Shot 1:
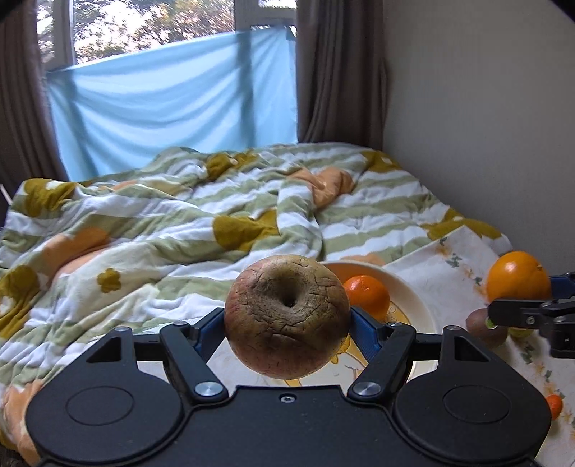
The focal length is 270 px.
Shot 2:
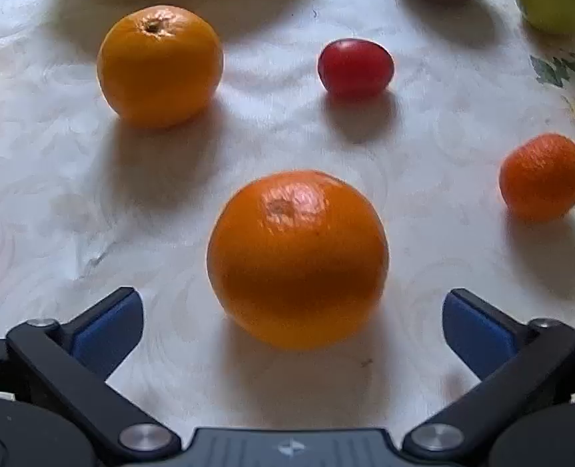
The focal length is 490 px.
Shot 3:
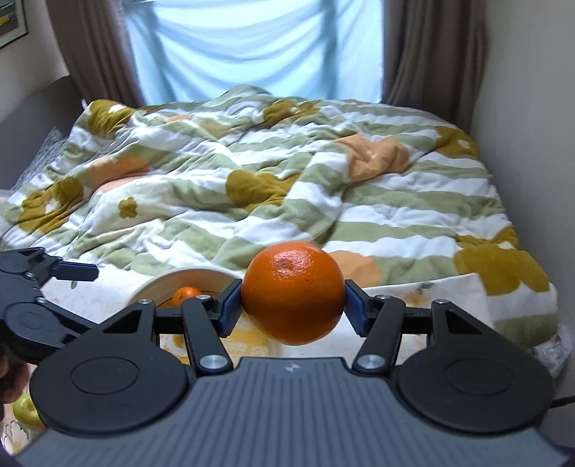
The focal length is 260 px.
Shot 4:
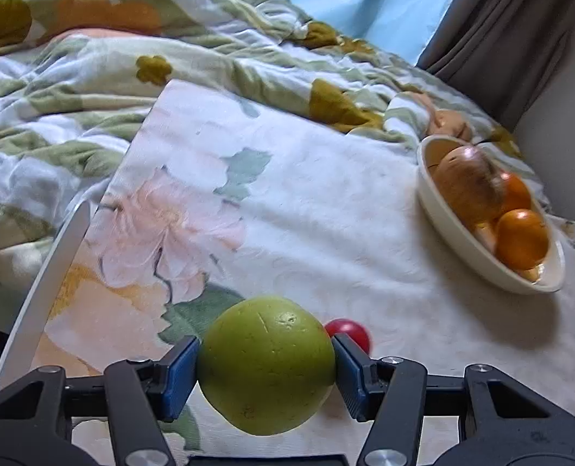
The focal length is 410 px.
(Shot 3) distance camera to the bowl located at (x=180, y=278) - 27.4 centimetres
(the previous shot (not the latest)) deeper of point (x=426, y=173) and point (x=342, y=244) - point (x=426, y=173)
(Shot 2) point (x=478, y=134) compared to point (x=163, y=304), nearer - point (x=163, y=304)
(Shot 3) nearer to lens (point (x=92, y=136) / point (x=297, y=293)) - point (x=297, y=293)
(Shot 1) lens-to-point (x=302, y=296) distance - 12.6 centimetres
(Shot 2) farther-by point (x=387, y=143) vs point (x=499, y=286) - 3.8 centimetres
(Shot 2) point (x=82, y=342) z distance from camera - 9.7 centimetres
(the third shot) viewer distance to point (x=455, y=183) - 62.8 centimetres
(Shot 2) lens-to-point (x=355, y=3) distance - 25.9 centimetres
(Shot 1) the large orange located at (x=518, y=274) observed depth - 12.1 centimetres
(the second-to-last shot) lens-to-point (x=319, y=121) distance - 86.6 centimetres
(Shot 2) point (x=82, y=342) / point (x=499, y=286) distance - 13.8 centimetres
